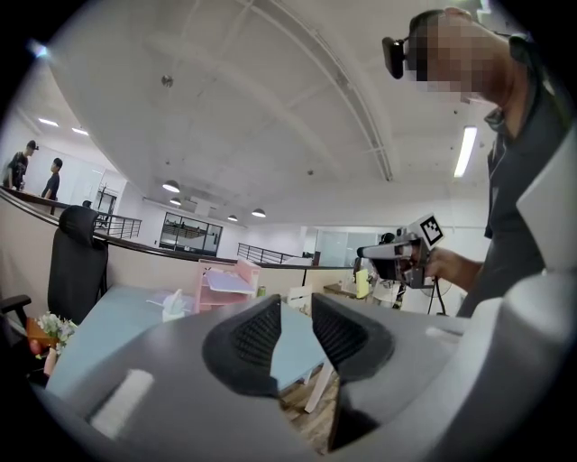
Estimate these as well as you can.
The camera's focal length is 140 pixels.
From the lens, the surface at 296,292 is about 126 cm away.
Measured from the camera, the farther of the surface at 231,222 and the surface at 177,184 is the surface at 231,222.
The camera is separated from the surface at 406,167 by 256 cm.
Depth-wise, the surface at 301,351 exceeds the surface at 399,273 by 23 cm.
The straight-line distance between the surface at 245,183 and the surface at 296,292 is 473 cm.
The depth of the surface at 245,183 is 495 cm.
